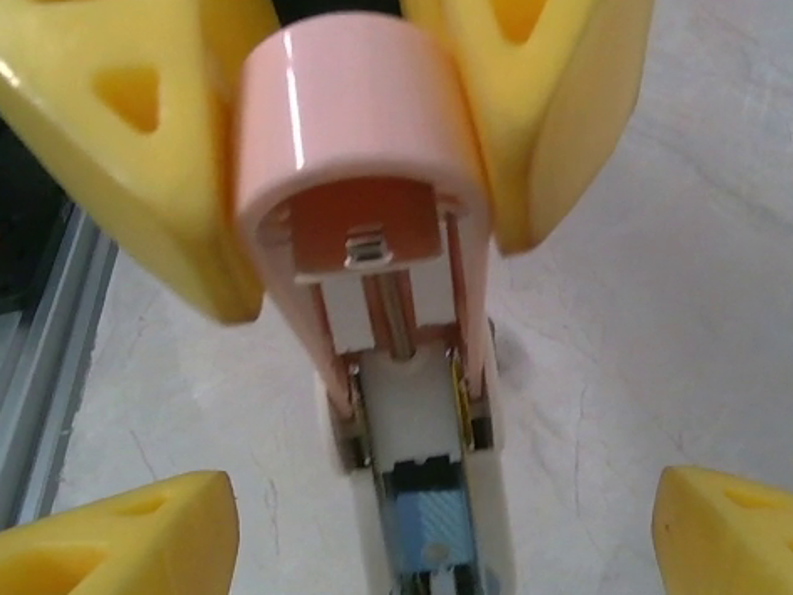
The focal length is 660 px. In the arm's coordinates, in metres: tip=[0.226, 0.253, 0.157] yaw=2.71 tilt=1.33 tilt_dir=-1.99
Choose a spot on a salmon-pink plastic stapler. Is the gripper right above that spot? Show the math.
Salmon-pink plastic stapler: pixel (349, 131)
Spot straight below the gripper: (443, 507)
Error right in the image ≈ -0.002 m
Error up in the image ≈ -0.005 m, ignoring height (the point only appears above the landing spot because of the viewpoint)
Image right, in the arm's axes = (cos(yaw), sin(yaw)) = (cos(2.71), sin(2.71)) = (-0.908, 0.418)
Image up, in the arm's axes = (-sin(yaw), cos(yaw)) = (-0.418, -0.908)
Move = error right × image right + error up × image up = -0.002 × (-0.908, 0.418) + (-0.005) × (-0.418, -0.908) = (0.004, 0.004) m
New position = tip + move = (0.226, 0.253) + (0.004, 0.004) = (0.230, 0.257) m
Length of the move = √(0.004² + 0.004²) = 0.006 m
Lined up (within 0.02 m)? 0.006 < 0.02, so yes
